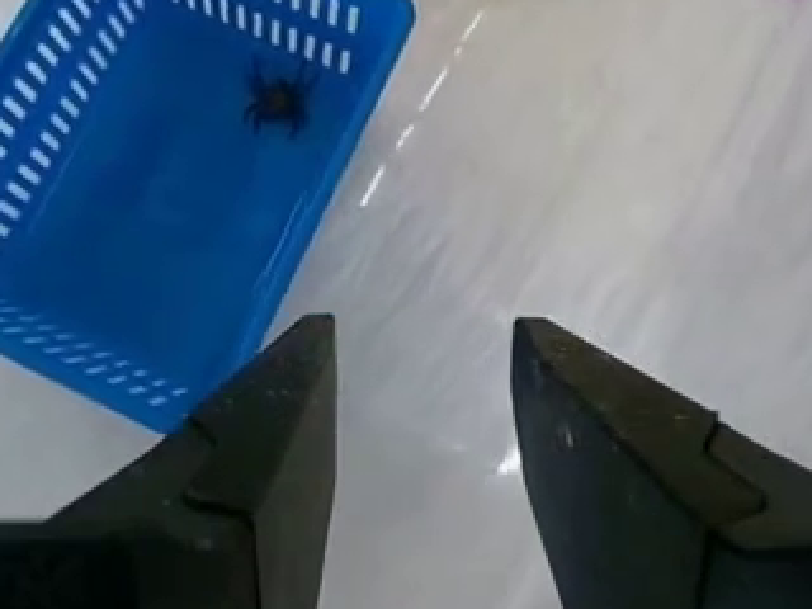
### How far do I need to slide sideways to line up with the blue basket at pixel (145, 153)?
left: 8.7 cm

### how far r the fingers from the black spider at pixel (275, 95)
roughly 21.1 cm

### From the camera, how far is the blue basket at pixel (145, 153)?
roughly 30.3 cm

